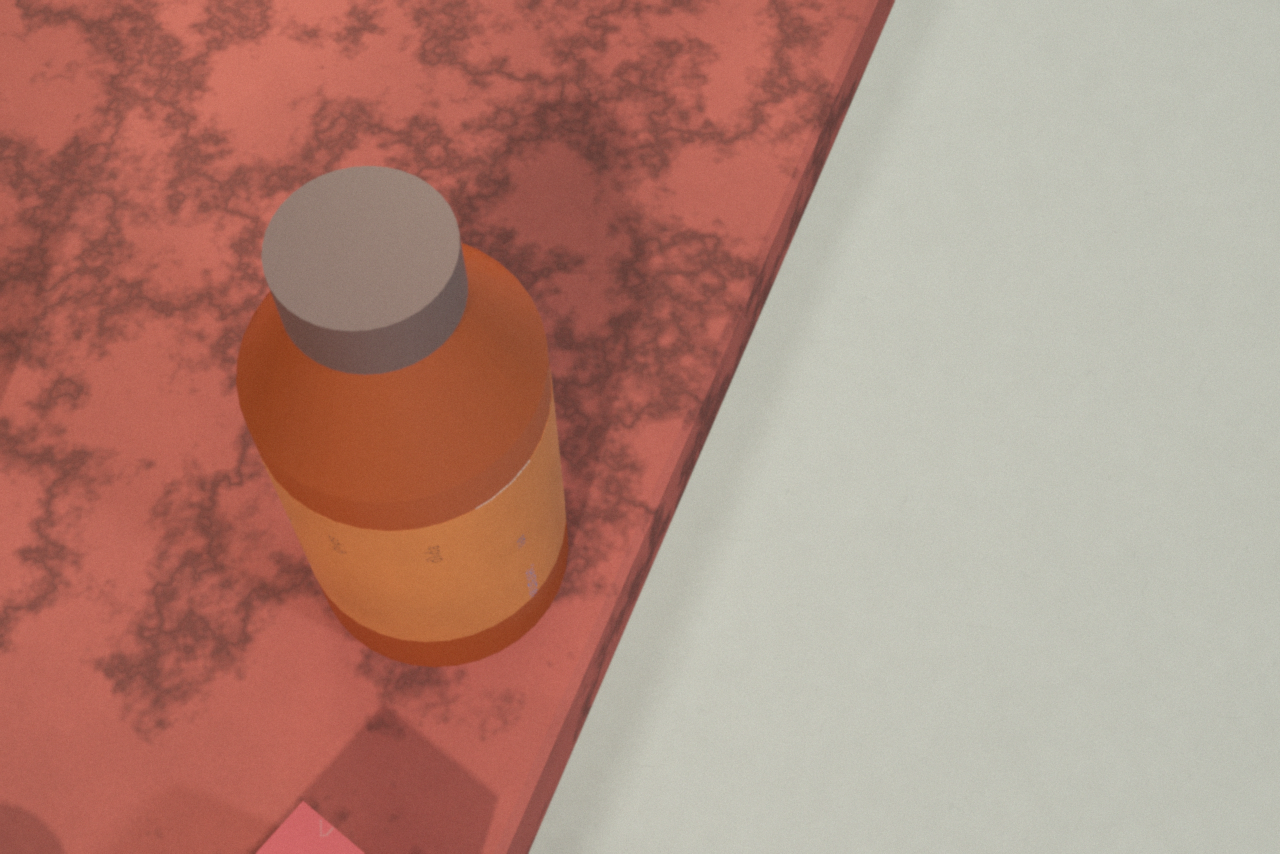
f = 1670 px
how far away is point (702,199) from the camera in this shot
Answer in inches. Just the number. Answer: 15.6
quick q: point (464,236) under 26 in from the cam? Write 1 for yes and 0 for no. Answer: 1
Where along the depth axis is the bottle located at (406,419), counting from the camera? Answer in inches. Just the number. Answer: 10.4
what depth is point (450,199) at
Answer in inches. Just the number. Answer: 15.6
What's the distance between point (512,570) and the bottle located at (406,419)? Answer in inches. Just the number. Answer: 2.3
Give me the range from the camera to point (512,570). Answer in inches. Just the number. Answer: 12.4
